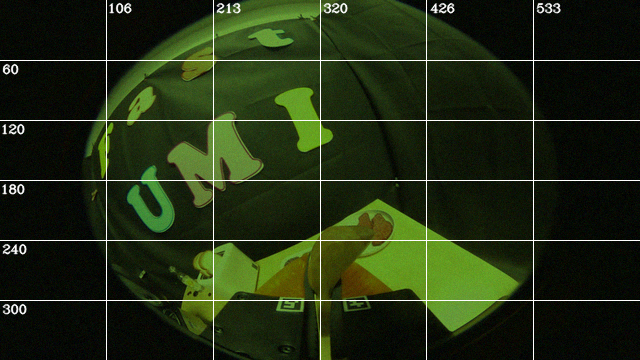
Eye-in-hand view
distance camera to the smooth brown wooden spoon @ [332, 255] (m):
0.079
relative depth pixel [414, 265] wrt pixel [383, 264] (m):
-0.052
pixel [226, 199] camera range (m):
0.565
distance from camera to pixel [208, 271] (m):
0.307
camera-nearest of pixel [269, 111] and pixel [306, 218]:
pixel [269, 111]
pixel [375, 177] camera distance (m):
0.795
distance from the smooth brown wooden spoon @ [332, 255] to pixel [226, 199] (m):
0.620
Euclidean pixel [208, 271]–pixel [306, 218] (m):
0.482
